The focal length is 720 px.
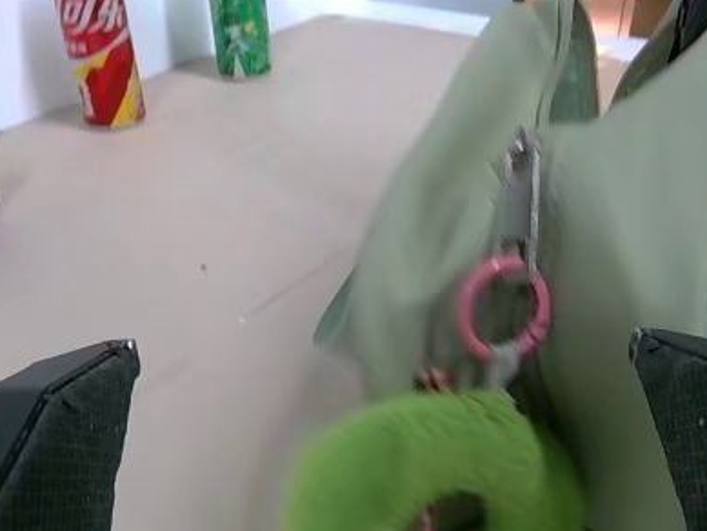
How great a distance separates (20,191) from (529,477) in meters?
0.491

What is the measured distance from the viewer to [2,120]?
0.630m

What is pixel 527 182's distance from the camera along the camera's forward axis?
0.529 feet

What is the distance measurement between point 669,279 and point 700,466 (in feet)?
0.180

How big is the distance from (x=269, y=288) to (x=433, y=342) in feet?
0.820

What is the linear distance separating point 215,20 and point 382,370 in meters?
0.611

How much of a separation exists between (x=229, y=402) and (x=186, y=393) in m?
0.023

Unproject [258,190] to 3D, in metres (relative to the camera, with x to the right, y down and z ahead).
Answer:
(-0.068, -0.053, 0.513)

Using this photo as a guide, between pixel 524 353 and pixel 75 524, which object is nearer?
pixel 75 524

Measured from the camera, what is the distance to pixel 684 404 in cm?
9.1

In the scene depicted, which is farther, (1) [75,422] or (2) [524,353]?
(2) [524,353]

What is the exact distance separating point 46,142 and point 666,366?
23.84 inches

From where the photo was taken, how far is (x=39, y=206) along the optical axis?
1.652 feet

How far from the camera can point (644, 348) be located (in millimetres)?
103

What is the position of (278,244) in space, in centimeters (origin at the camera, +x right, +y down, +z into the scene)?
(-4.7, -1.2, 44.6)

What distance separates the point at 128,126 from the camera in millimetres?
624

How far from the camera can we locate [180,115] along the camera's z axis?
650 millimetres

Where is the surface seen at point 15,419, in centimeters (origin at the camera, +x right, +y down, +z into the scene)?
(-3.5, 1.6, 7.0)

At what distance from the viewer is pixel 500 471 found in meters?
0.133

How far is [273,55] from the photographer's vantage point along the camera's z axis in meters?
0.788
